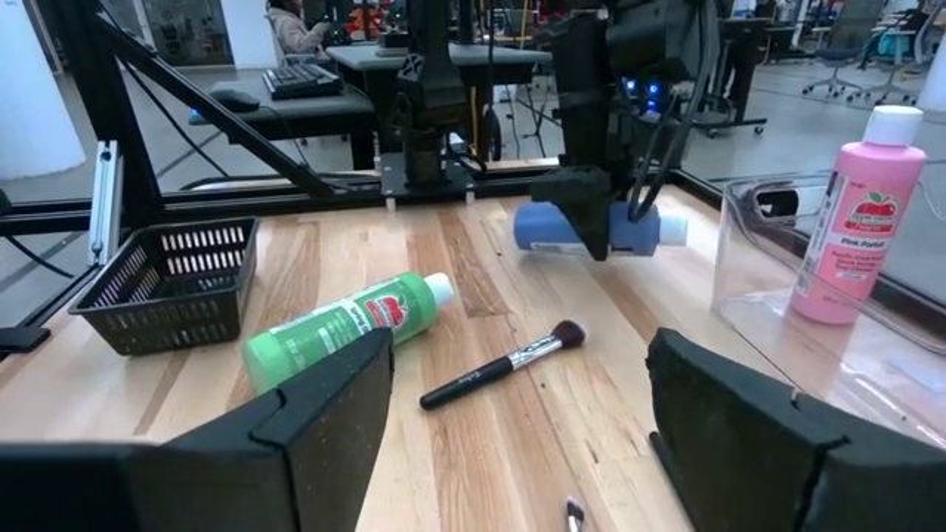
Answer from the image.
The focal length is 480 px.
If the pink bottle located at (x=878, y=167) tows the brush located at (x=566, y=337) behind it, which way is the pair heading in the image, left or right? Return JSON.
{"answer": "right"}
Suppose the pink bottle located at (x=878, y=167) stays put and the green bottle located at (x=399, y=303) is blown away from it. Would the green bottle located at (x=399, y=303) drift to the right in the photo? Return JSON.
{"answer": "no"}
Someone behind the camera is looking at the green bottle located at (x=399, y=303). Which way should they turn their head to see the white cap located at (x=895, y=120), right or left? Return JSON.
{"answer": "right"}
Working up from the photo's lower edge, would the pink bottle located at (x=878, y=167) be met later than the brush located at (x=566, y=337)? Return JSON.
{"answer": "yes"}
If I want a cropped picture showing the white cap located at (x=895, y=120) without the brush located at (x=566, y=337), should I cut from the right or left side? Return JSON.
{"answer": "left"}
